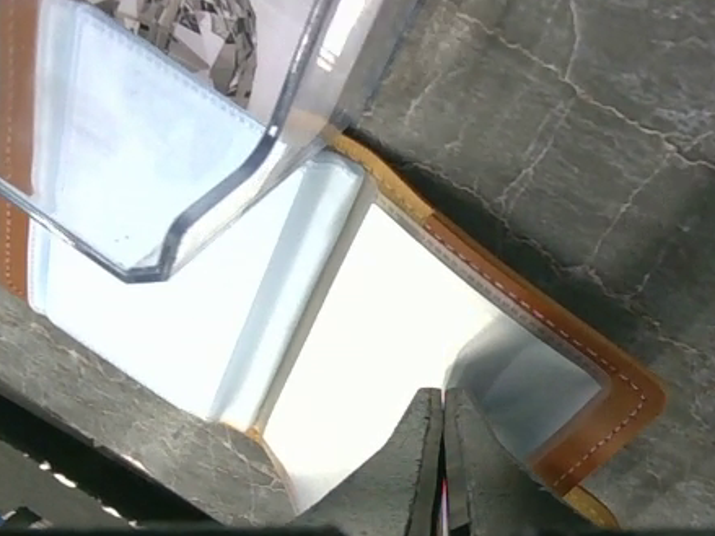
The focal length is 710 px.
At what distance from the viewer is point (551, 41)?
4.68 inches

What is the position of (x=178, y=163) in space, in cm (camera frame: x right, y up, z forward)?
(-3.8, 2.2, 16.2)

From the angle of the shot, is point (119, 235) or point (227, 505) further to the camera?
point (227, 505)

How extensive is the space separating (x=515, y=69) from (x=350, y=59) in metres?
0.031

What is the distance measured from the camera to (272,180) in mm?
155

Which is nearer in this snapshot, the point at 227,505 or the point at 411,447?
the point at 411,447

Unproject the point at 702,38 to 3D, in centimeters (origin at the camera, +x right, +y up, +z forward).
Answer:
(5.5, 3.7, 10.8)

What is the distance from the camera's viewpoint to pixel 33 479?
0.286m

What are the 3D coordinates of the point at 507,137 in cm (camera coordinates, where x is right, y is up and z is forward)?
(2.8, 2.4, 13.1)

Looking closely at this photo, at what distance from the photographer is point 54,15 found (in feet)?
0.524

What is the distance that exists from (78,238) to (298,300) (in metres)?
0.058

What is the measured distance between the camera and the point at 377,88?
138 mm

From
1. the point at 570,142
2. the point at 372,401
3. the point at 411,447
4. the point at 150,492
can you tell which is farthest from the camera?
the point at 150,492

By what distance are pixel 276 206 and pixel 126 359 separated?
0.271 feet

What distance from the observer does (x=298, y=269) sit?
16.8 cm

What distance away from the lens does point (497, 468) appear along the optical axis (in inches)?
3.70

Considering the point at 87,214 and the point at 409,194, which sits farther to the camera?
the point at 87,214

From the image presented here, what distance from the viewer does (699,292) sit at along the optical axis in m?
0.128

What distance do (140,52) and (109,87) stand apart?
0.53 inches

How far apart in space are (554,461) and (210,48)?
0.111 m

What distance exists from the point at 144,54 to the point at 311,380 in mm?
86

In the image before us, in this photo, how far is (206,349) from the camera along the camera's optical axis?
197 millimetres

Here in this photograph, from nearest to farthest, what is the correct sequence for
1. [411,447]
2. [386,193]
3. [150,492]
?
[411,447] → [386,193] → [150,492]
